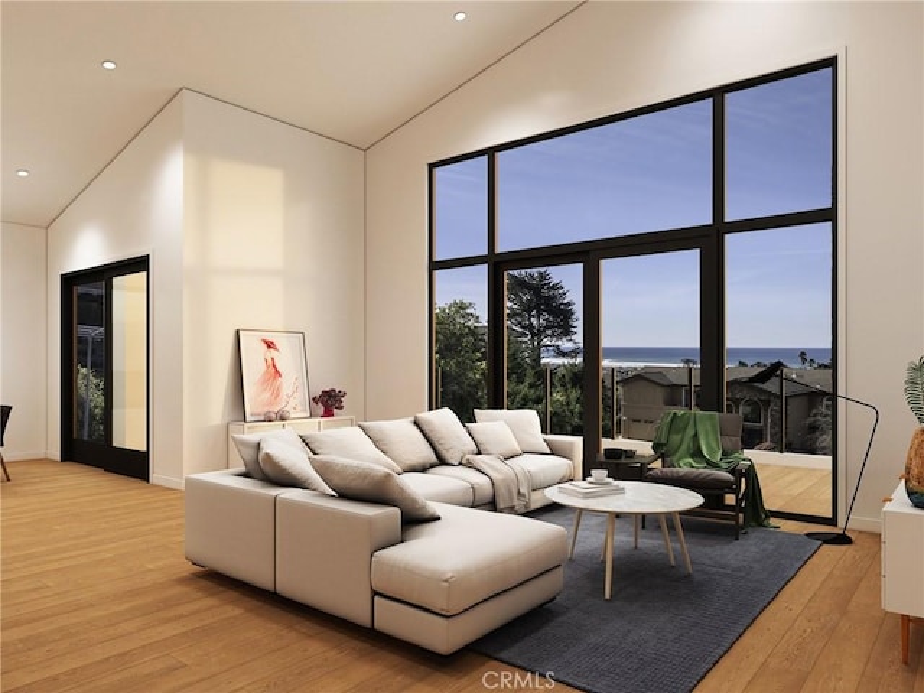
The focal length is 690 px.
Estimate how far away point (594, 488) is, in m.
3.873
